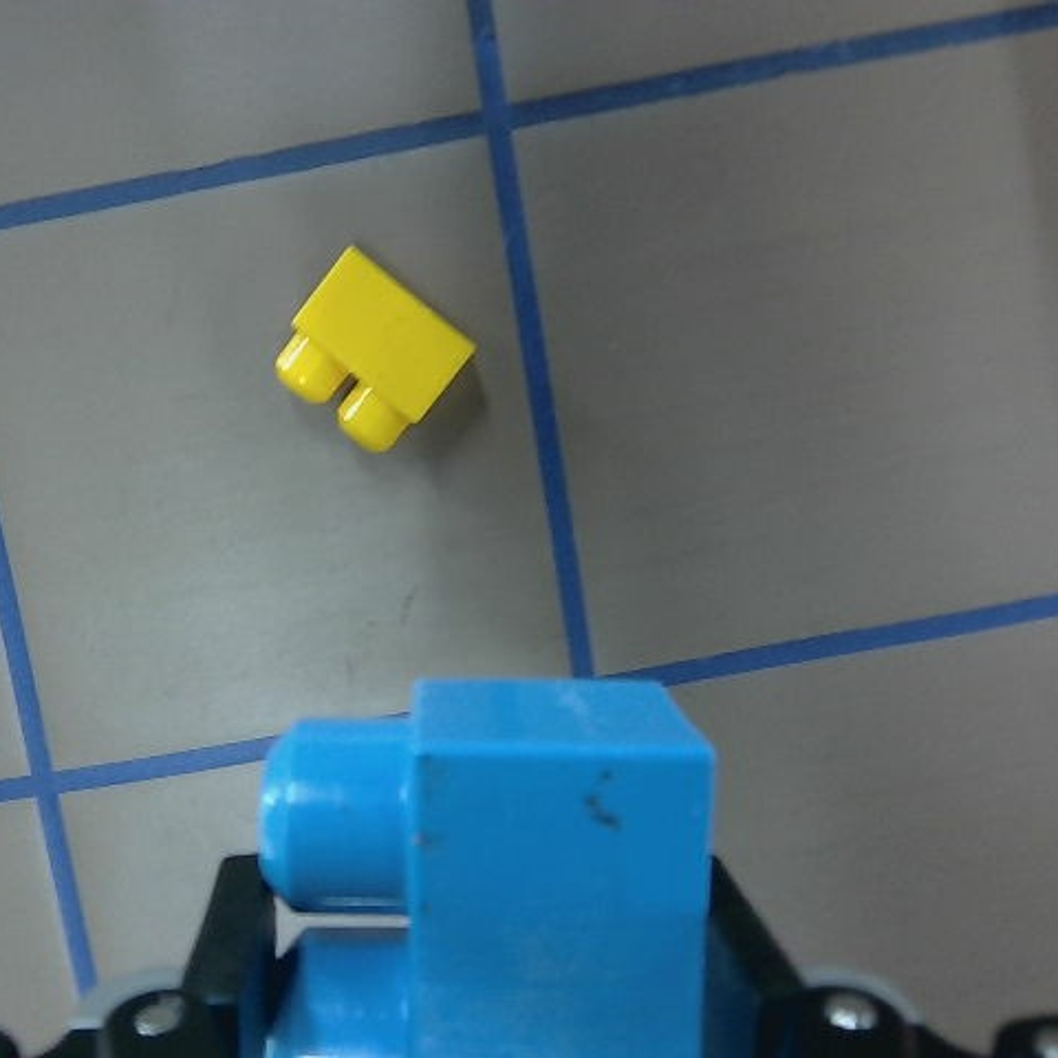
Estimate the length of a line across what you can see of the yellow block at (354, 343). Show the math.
Real size ~ 6.4 cm
Endpoints: (305, 304), (431, 404)
Size in pixels = sqrt((431 - 305)**2 + (404 - 304)**2) = 161 px
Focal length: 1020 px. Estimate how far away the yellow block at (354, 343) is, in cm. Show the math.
Depth = focal length * real size / size in pixels = 1020 * 6.4 / 161 = 40.5 cm
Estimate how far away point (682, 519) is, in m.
0.44
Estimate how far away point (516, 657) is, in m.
0.45
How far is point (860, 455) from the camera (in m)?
0.44
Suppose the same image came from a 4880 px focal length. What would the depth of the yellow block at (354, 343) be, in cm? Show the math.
Depth = focal length * real size / size in pixels = 4880 * 6.4 / 161 = 194.0 cm
